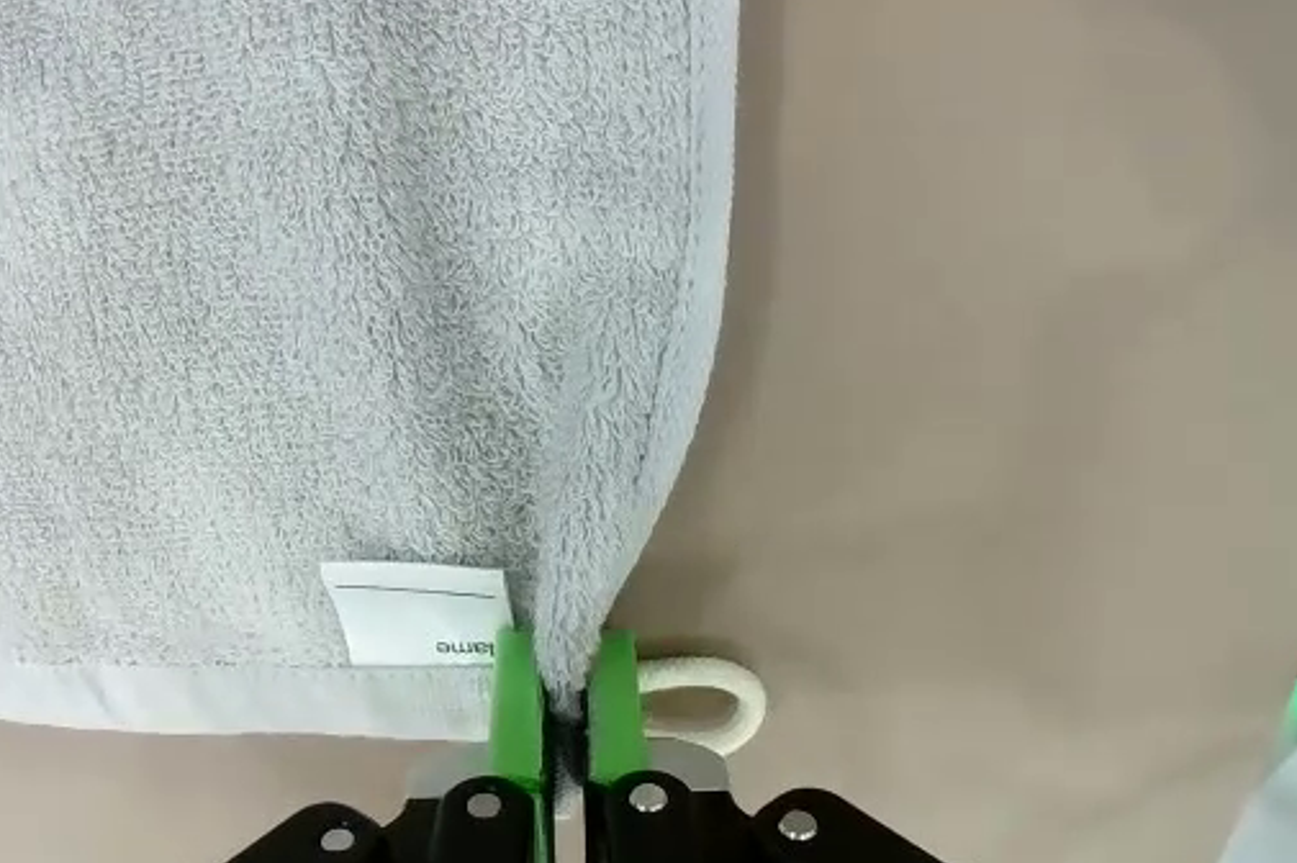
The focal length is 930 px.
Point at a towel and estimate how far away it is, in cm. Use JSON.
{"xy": [242, 173], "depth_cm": 13.3}
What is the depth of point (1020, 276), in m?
0.14
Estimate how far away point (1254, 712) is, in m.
0.17
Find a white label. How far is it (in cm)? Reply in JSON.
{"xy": [407, 615], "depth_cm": 16.0}
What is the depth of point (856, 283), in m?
0.14
